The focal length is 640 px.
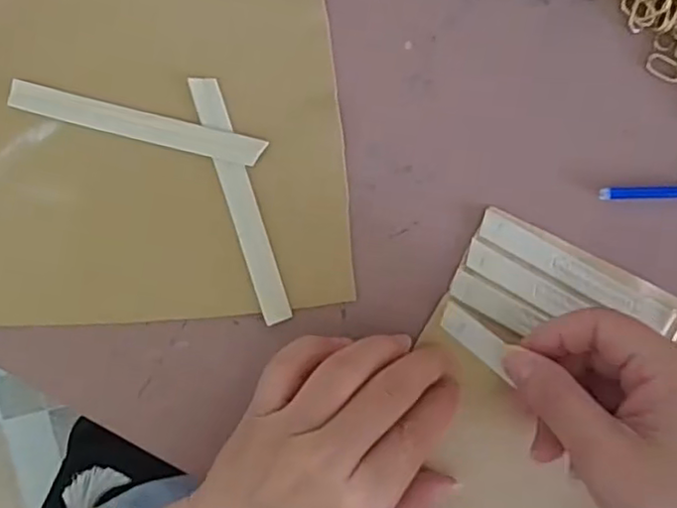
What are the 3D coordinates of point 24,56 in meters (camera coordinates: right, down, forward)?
(-0.143, -0.090, 0.291)

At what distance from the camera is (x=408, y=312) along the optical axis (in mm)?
303

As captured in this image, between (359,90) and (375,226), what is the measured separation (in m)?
0.064

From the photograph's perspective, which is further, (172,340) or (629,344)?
(172,340)

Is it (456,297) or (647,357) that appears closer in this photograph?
(647,357)

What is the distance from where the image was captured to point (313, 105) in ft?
0.974

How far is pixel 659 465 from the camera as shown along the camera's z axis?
0.233 metres

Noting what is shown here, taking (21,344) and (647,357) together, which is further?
(21,344)

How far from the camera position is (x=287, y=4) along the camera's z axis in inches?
11.69

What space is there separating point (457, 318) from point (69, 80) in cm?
20.9

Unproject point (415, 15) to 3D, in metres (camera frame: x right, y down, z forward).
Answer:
(0.036, -0.111, 0.297)

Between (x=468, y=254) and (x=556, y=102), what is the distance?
0.082 m

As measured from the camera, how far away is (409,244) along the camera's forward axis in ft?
0.994

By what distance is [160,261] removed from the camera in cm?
30.6

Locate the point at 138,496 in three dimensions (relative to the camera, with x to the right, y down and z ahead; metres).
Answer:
(-0.115, 0.139, 0.366)

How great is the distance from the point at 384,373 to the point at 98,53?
0.194 meters

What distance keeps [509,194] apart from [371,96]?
80 mm

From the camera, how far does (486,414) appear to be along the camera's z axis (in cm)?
30.8

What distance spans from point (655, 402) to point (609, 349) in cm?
2.7

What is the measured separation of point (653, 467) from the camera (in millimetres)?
234

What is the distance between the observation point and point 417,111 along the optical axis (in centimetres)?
30.1
